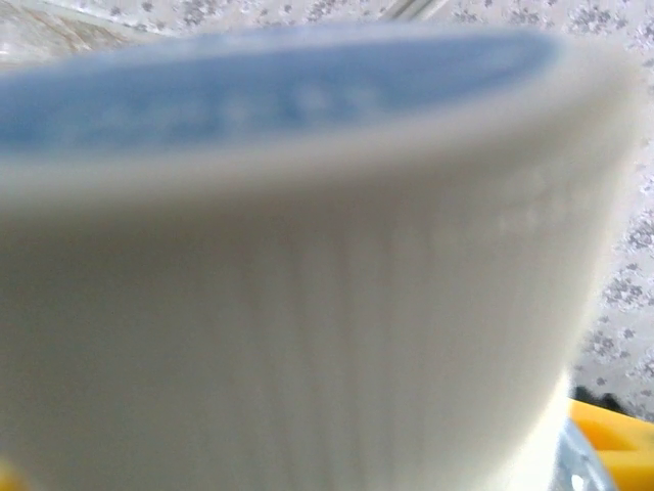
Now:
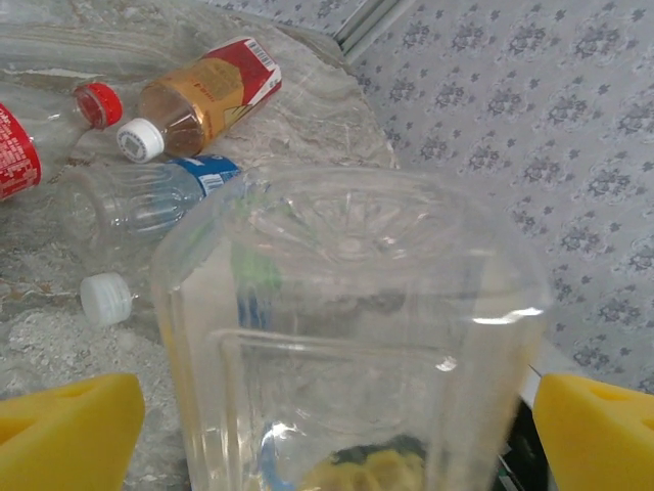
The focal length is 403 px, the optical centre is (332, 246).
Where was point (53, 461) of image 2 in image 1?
on the gripper
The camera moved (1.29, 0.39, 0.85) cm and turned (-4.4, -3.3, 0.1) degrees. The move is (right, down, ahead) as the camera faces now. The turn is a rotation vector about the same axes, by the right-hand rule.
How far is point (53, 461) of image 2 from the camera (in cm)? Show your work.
Match in image 1: it moves with the camera, so can't triangulate
Depth ~ 6.6 cm
